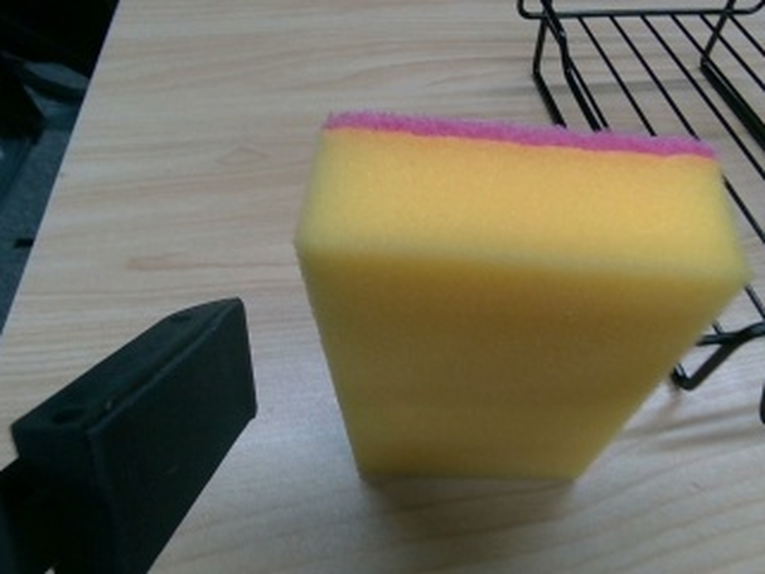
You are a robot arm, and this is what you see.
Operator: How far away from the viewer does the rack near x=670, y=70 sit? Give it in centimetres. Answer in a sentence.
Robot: The distance between the lens and the rack near x=670, y=70 is 30.5 cm.
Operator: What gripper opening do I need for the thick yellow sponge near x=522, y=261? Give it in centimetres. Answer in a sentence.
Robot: The thick yellow sponge near x=522, y=261 has a width of 6.6 cm.
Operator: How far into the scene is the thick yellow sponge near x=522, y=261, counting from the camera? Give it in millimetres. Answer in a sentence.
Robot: The thick yellow sponge near x=522, y=261 sits 77 mm from the camera.
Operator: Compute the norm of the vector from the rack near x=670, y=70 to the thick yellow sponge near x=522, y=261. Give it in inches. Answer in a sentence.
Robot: The 3D distance between the rack near x=670, y=70 and the thick yellow sponge near x=522, y=261 comes to 11.2 in.
